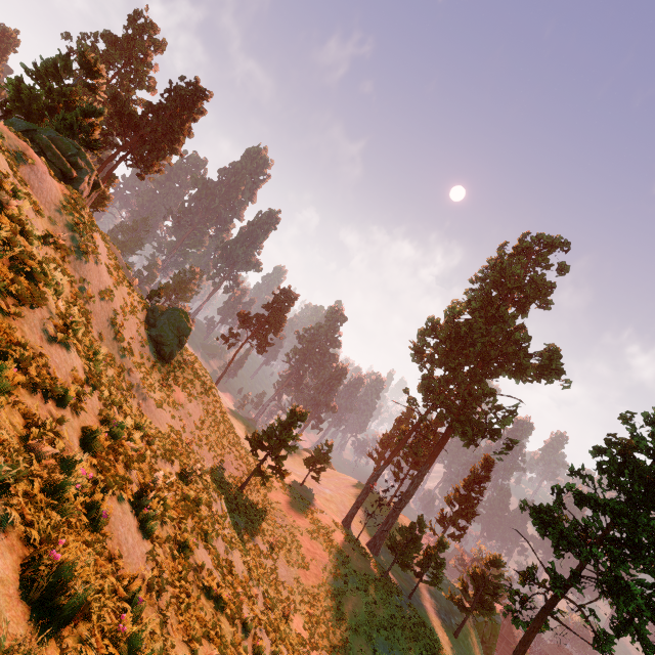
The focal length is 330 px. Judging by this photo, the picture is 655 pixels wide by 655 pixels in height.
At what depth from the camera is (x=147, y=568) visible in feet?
20.0

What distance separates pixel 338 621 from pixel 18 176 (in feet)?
96.6

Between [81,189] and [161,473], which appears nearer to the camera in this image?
[161,473]

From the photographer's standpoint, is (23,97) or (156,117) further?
(156,117)

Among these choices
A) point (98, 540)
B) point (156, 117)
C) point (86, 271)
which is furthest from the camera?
point (156, 117)

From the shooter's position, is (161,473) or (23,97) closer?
(161,473)

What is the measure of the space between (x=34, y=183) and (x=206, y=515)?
48.3 feet

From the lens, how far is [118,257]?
979 inches

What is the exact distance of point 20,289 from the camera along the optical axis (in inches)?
220

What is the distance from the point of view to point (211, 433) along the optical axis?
93.7 ft

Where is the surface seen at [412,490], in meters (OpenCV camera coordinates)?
(9.26, 17.68, 35.47)

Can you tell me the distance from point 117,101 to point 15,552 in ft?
166

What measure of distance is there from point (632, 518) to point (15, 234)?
86.8 feet

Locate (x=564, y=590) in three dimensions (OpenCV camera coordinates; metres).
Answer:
(12.22, 13.54, 16.89)

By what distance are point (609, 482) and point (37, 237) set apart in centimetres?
2969

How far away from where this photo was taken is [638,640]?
15.3 m

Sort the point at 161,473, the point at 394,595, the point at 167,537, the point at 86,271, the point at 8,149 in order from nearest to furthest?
the point at 161,473
the point at 167,537
the point at 8,149
the point at 86,271
the point at 394,595

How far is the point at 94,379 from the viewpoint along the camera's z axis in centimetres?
738

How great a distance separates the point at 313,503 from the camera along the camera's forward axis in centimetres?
3462

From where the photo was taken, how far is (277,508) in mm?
29562

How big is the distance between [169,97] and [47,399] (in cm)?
4995

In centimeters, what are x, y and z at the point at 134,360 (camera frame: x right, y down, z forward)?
(-1104, 190, 1873)

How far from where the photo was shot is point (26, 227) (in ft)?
21.6
